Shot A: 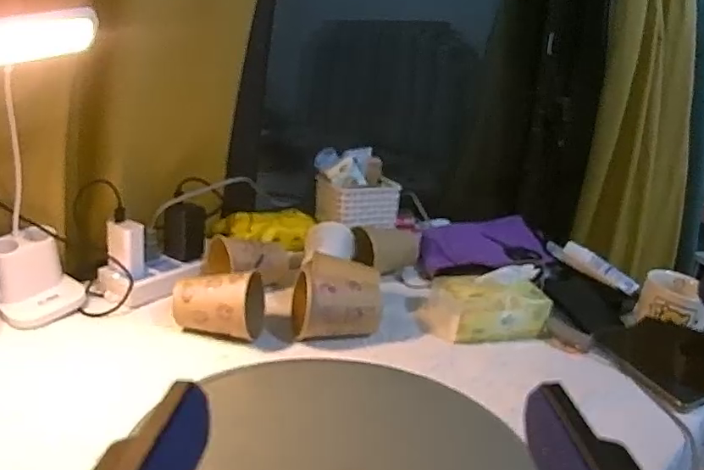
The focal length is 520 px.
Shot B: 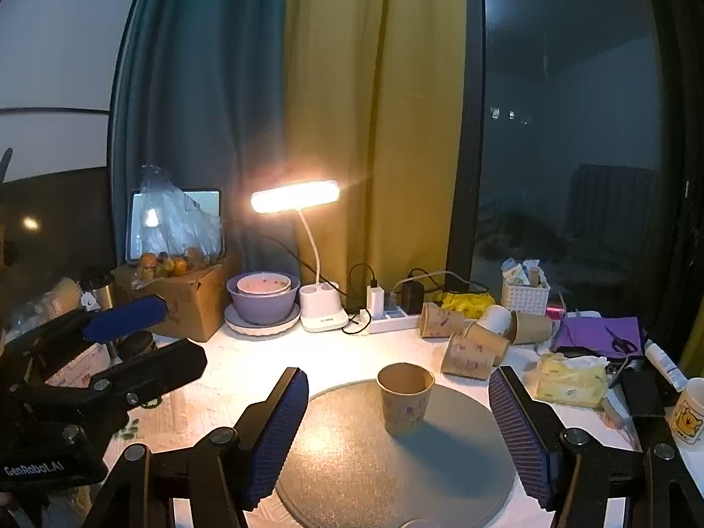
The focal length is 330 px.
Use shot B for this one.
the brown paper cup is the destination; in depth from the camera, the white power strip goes closer
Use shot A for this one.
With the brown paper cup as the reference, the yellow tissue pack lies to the right in the picture.
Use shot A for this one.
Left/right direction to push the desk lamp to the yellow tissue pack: right.
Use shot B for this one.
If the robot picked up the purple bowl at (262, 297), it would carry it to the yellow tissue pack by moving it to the right in the frame.
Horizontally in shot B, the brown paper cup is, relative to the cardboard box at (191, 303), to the right.
